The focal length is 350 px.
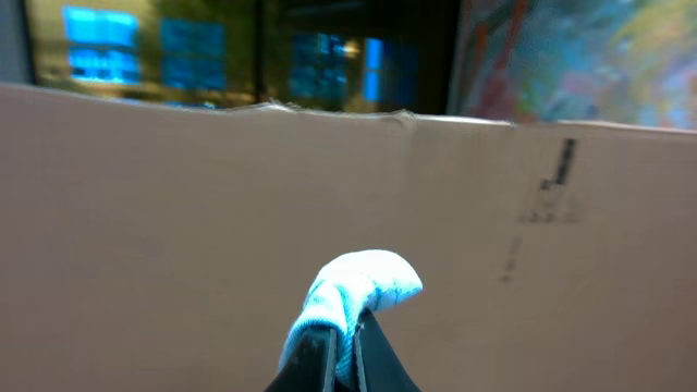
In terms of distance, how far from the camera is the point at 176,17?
180.3cm

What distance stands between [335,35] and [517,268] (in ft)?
6.433

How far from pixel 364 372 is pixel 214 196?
15.67 inches

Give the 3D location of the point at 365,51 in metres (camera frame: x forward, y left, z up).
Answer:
(2.206, -0.097, 0.909)

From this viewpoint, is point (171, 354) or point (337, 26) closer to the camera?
point (171, 354)

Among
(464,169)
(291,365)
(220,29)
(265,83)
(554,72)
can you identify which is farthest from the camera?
(265,83)

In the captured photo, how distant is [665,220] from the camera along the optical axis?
1.869ft

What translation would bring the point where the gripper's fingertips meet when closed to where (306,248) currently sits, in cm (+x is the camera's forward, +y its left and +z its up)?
(36.8, 5.6, -3.4)

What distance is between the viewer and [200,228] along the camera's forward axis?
43.1 cm

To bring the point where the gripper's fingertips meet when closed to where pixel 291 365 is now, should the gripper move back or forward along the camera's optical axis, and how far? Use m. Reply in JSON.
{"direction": "back", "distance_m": 0.033}

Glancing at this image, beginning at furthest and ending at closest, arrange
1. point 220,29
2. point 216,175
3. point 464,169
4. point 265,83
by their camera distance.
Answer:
point 265,83, point 220,29, point 464,169, point 216,175

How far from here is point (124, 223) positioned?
0.415 meters

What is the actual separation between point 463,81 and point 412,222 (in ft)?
6.033

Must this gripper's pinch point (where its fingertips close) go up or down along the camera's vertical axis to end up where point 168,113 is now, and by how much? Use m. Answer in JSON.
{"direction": "up", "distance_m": 0.125}

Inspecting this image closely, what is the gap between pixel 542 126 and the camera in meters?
0.471

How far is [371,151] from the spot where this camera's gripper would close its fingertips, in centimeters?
35.2

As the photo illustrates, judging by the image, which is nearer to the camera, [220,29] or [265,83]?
[220,29]

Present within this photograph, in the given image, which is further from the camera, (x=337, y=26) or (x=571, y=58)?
(x=337, y=26)

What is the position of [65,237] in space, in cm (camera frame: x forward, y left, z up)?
(40.8, 33.1, -4.8)

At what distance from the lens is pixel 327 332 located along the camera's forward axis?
0.076 m

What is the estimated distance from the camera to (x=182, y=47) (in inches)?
72.92

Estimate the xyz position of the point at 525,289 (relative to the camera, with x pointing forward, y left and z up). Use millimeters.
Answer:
(560, -279, -146)

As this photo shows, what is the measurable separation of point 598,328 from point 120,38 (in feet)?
7.326

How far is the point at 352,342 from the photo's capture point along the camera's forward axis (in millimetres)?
81

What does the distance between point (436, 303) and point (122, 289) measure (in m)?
0.428

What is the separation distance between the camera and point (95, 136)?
0.380 metres

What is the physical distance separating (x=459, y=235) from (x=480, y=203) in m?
0.055
